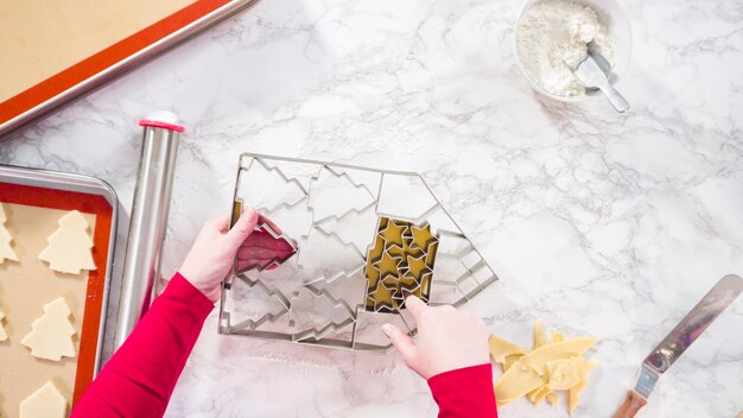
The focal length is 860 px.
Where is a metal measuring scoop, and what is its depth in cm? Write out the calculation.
Pixel: (599, 78)
Edges: (584, 59), (626, 111)
Size in pixels = sqrt((626 - 584)**2 + (111 - 59)**2) = 67 px
Physical size ~ 8.5 cm
Distance = focal length * physical size / size in pixels = 860 * 8.5 / 67 = 109.1 cm
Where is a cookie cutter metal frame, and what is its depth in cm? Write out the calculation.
Pixel: (324, 293)
Edges: (224, 279), (471, 244)
Size in pixels = sqrt((471 - 224)**2 + (279 - 244)**2) = 249 px
Physical size ~ 31.9 cm
Distance = focal length * physical size / size in pixels = 860 * 31.9 / 249 = 110.2 cm
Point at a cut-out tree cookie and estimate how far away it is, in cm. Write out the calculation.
Pixel: (69, 246)
Edges: (64, 272), (76, 210)
Size in pixels = sqrt((76 - 64)**2 + (272 - 210)**2) = 63 px
Physical size ~ 8.2 cm
Distance = focal length * physical size / size in pixels = 860 * 8.2 / 63 = 111.9 cm
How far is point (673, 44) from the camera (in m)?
1.17
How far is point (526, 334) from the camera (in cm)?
117.3
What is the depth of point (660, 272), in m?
1.19
